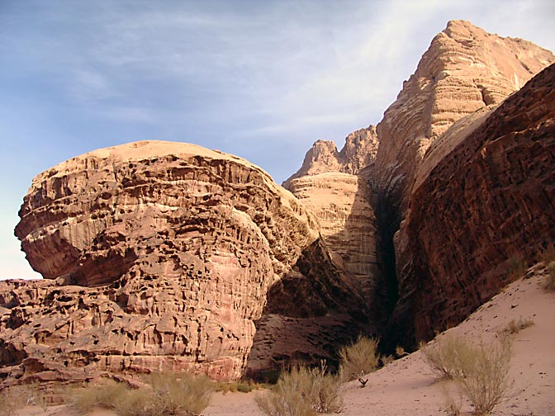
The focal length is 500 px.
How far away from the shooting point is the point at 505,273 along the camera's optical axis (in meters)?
19.0

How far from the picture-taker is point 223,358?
19.4 m

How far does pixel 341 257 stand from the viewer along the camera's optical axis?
41719 millimetres

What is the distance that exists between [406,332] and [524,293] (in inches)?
682

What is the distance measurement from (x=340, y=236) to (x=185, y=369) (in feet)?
89.1

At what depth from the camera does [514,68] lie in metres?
53.0

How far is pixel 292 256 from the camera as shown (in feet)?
93.1

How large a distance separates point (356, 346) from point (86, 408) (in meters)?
9.80

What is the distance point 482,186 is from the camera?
2095 cm

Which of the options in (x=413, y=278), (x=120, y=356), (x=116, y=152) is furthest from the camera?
(x=413, y=278)

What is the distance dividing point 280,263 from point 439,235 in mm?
8215

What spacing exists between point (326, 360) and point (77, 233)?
44.6 ft

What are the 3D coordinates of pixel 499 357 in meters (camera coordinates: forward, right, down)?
(9.16, 4.03, 2.72)

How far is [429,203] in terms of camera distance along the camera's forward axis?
83.6ft

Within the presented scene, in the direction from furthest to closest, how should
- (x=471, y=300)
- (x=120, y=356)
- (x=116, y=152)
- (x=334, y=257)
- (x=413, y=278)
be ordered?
(x=334, y=257) → (x=413, y=278) → (x=116, y=152) → (x=471, y=300) → (x=120, y=356)

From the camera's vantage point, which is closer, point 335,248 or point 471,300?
point 471,300

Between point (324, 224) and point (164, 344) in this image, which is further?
point (324, 224)

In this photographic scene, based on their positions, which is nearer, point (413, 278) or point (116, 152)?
point (116, 152)

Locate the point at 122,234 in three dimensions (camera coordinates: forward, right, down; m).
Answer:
(21.59, -6.63, 1.11)

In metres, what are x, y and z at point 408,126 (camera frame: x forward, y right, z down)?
(46.75, 12.13, -7.54)

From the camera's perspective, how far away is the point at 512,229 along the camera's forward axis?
63.2ft

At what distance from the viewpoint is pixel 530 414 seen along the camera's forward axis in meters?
7.61

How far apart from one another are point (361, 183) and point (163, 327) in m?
35.3
